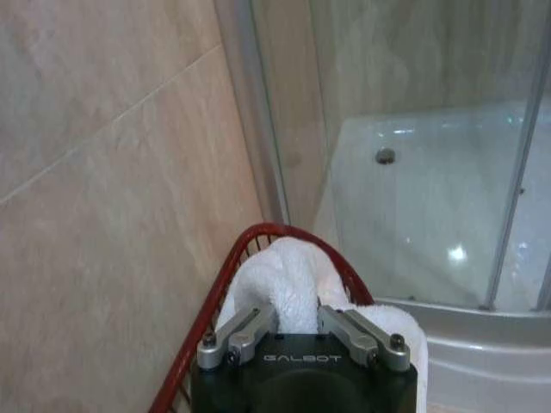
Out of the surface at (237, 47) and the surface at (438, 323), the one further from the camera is the surface at (438, 323).
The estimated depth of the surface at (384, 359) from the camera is 121mm.
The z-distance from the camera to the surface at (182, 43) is 317mm.
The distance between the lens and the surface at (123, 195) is 252mm.
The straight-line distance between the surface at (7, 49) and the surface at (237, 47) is 249mm.
